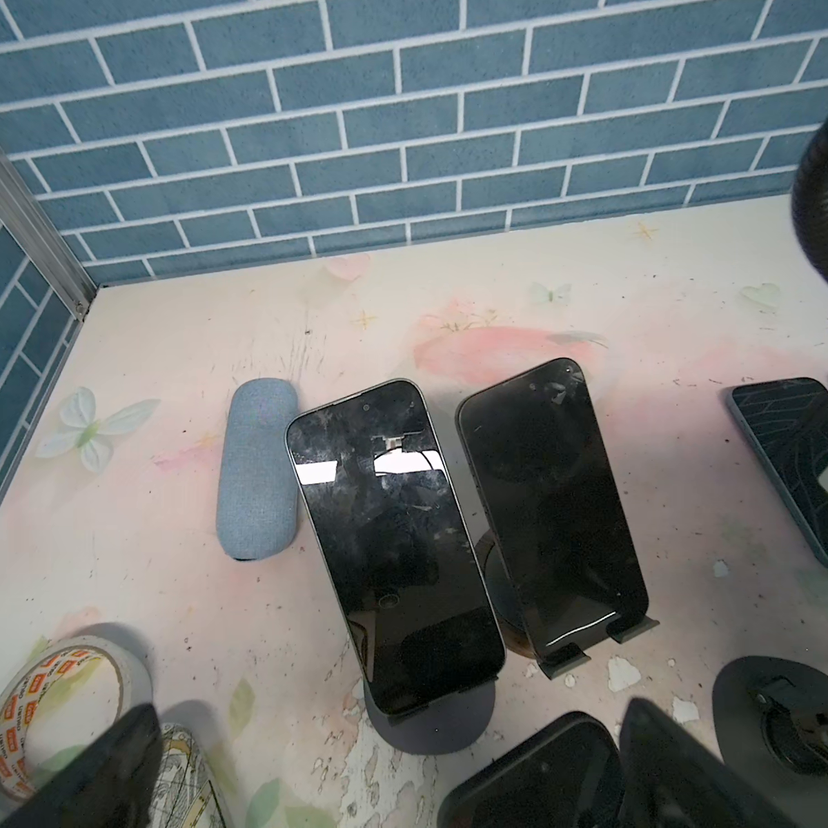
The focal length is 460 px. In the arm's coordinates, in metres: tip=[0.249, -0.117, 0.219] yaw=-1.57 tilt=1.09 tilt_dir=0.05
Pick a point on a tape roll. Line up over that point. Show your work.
Tape roll: at (70, 657)
Going straight down, the gripper lands at: (411, 781)
Gap right in the picture ≈ -0.229 m
Gap up in the picture ≈ 0.068 m
Picture right, in the arm's axes = (cos(yaw), sin(yaw)) = (cos(-1.57), sin(-1.57)) = (0.001, -1.000)
Picture up, in the arm's axes = (-sin(yaw), cos(yaw)) = (1.000, 0.001)
Move = gap right × picture right + gap up × picture up = -0.229 × (0.001, -1.000) + 0.068 × (1.000, 0.001) = (0.068, 0.229) m
Goal = tip + move = (0.249, -0.117) + (0.068, 0.229) = (0.317, 0.112) m
Length of the move = √(0.068² + 0.229²) = 0.239 m
Already lined up (within 0.02 m)? 0.239 ≥ 0.02, so no
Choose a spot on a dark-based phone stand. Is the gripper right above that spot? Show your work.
Dark-based phone stand: at (448, 726)
Going straight down, the gripper lands at: (411, 781)
Gap right in the picture ≈ 0.024 m
Gap up in the picture ≈ 0.026 m
Picture right, in the arm's axes = (cos(yaw), sin(yaw)) = (cos(-1.57), sin(-1.57)) = (0.001, -1.000)
Picture up, in the arm's axes = (-sin(yaw), cos(yaw)) = (1.000, 0.001)
Move = gap right × picture right + gap up × picture up = 0.024 × (0.001, -1.000) + 0.026 × (1.000, 0.001) = (0.026, -0.024) m
Goal = tip + move = (0.249, -0.117) + (0.026, -0.024) = (0.275, -0.141) m
Length of the move = √(0.026² + (-0.024)²) = 0.035 m
Lined up (within 0.02 m)? 0.035 ≥ 0.02, so no
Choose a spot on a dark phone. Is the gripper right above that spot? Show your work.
Dark phone: at (374, 481)
Going straight down, the gripper lands at: (411, 781)
Gap right in the picture ≈ -0.010 m
Gap up in the picture ≈ 0.108 m
Picture right, in the arm's axes = (cos(yaw), sin(yaw)) = (cos(-1.57), sin(-1.57)) = (0.001, -1.000)
Picture up, in the arm's axes = (-sin(yaw), cos(yaw)) = (1.000, 0.001)
Move = gap right × picture right + gap up × picture up = -0.010 × (0.001, -1.000) + 0.108 × (1.000, 0.001) = (0.108, 0.010) m
Goal = tip + move = (0.249, -0.117) + (0.108, 0.010) = (0.357, -0.107) m
Length of the move = √(0.108² + 0.010²) = 0.108 m
Lined up (within 0.02 m)? 0.108 ≥ 0.02, so no
